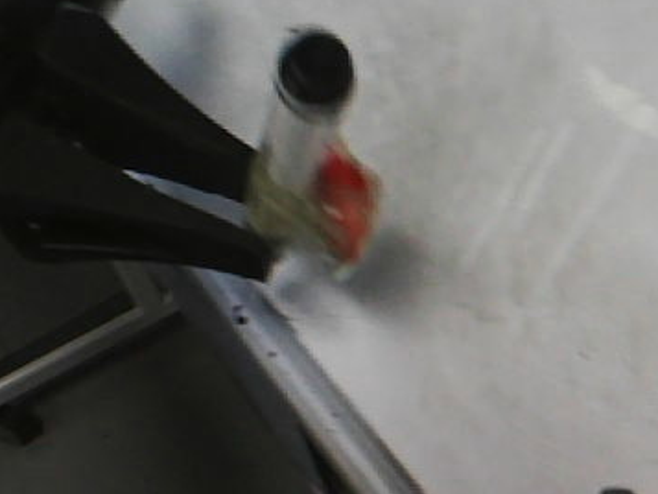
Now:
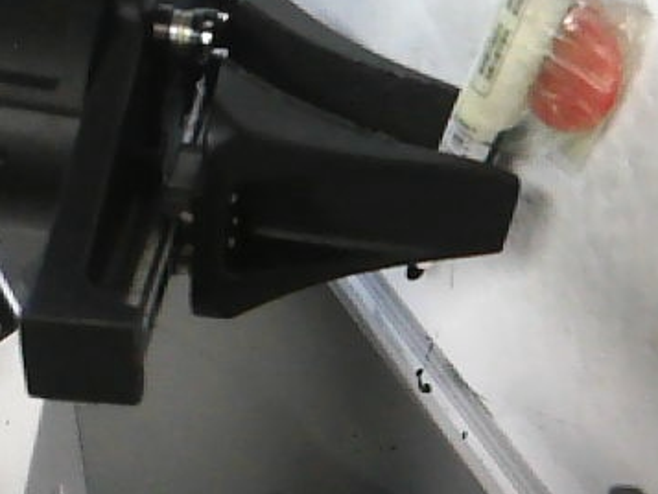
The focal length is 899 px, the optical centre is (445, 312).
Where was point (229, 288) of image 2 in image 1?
moved
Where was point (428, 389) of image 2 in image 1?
[243, 321]
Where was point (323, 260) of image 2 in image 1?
moved
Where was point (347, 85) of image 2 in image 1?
moved
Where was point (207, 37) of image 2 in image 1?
moved
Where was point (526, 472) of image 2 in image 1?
[319, 379]
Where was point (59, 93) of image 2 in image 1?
moved
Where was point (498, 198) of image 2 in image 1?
moved
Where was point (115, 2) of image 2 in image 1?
moved
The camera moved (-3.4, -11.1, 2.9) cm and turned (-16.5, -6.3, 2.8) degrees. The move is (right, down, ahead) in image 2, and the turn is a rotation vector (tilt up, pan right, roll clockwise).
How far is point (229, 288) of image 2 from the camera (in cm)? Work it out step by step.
Match in image 1: it moved, so can't triangulate
Depth by eye ~ 20.0 cm
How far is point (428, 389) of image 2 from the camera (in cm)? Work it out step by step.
Match in image 1: (243, 321)
Lens distortion: small
With the camera's turn undone = (243, 321) rotated by (16.5, 6.3, -2.8) degrees = (334, 66)
Disparity in y = 66 - 389 = -323 px
Pixels from centre = 66 - 312 = -246 px
Depth = (focal length * move down - pixels from centre * move ahead) / disparity = (899 * (-11.1) - (-246) * 2.9) / (-323) = (-9978.9 - (-713.4)) / (-323) = -9265.5 / (-323) = 28.7 cm
